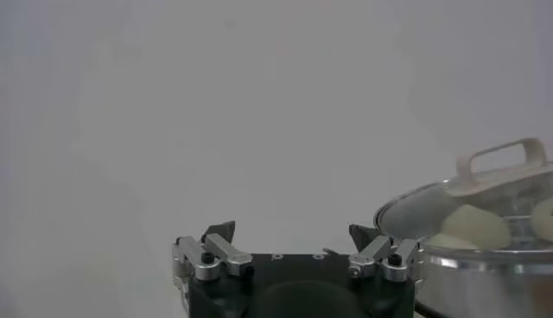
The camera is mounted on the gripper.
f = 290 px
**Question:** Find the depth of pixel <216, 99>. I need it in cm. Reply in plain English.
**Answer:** About 57.0 centimeters from the camera.

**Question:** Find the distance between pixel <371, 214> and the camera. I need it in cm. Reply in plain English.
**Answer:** The depth is 61.4 centimeters.

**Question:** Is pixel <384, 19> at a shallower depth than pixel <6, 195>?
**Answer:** No.

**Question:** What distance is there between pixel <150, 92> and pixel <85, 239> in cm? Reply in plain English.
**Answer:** I'd say 30.9 centimeters.

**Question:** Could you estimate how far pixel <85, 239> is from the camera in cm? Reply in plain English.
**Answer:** I'd estimate 54.3 centimeters.

